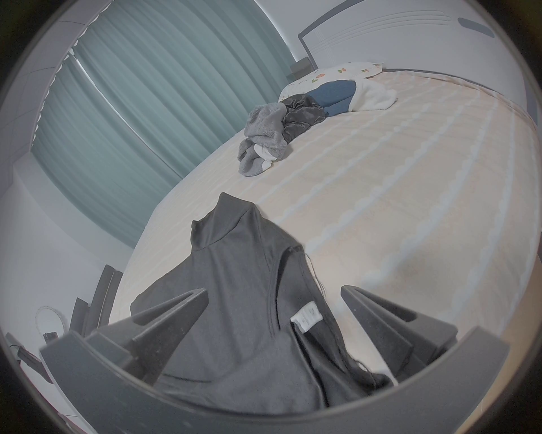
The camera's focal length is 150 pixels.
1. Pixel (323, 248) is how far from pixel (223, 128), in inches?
60.9 in
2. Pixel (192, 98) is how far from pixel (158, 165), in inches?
31.2 in
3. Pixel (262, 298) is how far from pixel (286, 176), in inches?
9.4 in
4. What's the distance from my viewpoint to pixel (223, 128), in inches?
50.9 in
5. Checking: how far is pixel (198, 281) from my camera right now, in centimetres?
24.5 cm
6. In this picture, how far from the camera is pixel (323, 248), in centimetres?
17.2 cm
